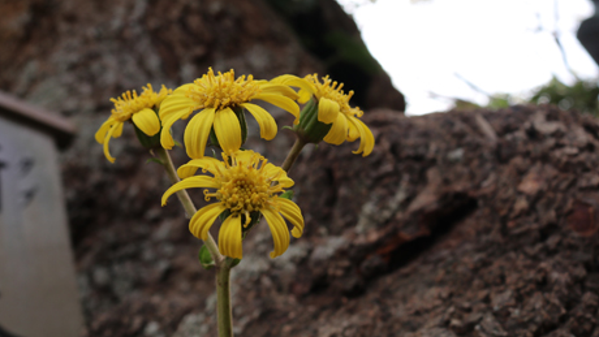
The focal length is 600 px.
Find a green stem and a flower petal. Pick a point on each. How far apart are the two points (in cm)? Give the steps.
Green stem: pixel (186, 202), depth ~ 22.1 cm
Flower petal: pixel (190, 185), depth ~ 19.3 cm
Difference across the image ~ 1.0 cm
Depth difference = 22.1 - 19.3 = 2.8 cm
Straight-line distance = sqrt(difference across the image**2 + depth difference**2) = sqrt(1.0**2 + 2.8**2) = 3.0 cm
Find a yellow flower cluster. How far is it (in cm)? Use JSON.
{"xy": [228, 129], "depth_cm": 19.8}
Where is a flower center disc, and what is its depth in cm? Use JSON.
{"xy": [223, 90], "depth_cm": 20.7}
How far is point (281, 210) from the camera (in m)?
0.202
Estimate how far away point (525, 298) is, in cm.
27.6
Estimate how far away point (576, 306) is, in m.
0.271
